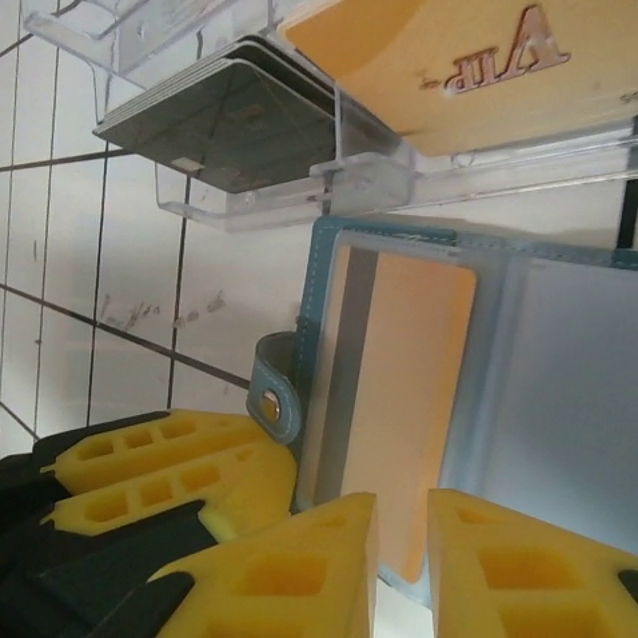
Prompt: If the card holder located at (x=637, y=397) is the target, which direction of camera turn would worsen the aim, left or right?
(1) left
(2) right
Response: (1)

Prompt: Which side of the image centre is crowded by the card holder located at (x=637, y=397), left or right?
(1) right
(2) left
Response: (1)

